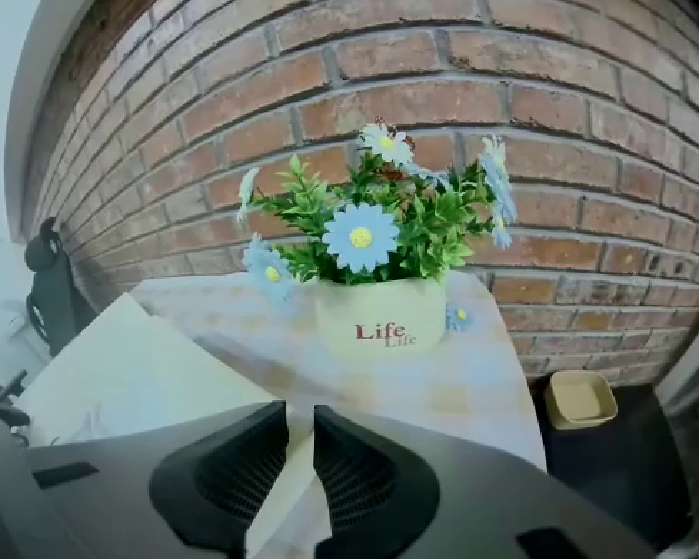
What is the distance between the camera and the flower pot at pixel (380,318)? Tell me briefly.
The camera is 16.7 cm from the flower pot at pixel (380,318).
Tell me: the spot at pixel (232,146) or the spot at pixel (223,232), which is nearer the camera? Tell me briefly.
Going with the spot at pixel (232,146).
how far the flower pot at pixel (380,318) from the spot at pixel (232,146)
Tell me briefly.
About 30.0 cm.
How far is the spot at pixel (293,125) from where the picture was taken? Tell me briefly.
Looks like 23.4 cm.
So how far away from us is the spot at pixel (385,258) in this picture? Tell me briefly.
About 10.5 cm from the camera.
